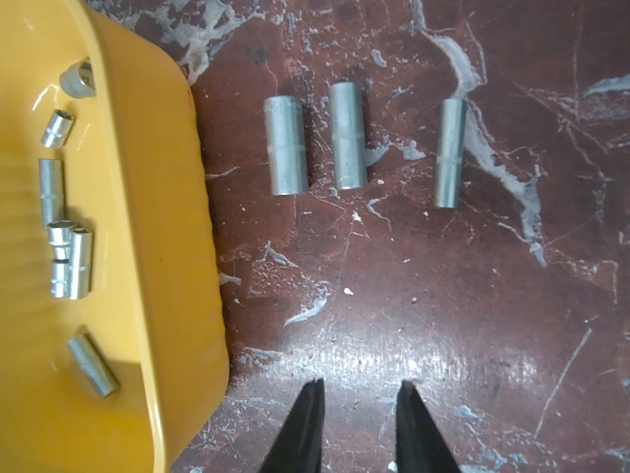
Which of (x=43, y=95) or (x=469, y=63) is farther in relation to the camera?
(x=43, y=95)

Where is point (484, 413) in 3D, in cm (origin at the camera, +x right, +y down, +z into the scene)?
(9.1, 8.8, 16.0)

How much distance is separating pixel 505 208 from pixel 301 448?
0.427 feet

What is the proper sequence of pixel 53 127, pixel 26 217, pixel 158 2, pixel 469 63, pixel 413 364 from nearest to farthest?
pixel 469 63 → pixel 413 364 → pixel 158 2 → pixel 53 127 → pixel 26 217

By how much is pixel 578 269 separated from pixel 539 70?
8.8cm

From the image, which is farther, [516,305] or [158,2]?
[158,2]

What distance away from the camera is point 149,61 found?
0.163 metres

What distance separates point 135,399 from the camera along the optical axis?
25.0 centimetres

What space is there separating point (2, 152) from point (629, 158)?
14.54 inches

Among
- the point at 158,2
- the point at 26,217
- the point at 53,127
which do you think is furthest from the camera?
the point at 26,217

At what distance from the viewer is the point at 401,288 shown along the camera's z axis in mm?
167

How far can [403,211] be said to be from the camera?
0.160 meters

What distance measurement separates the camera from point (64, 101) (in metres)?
0.233

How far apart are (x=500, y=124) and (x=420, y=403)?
12.1cm

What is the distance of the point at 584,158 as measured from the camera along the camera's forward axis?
0.123 m

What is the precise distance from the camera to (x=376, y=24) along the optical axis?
0.150 m

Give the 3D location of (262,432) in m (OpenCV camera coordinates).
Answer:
(-0.033, 0.121, 0.220)

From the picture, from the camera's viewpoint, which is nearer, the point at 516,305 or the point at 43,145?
the point at 516,305

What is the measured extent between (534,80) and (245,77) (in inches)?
5.94

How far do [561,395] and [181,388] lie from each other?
0.189 m

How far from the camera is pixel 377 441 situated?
0.615 ft

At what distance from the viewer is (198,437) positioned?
0.797 feet

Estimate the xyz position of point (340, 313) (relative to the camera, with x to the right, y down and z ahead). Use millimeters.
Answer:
(16, 41, 183)
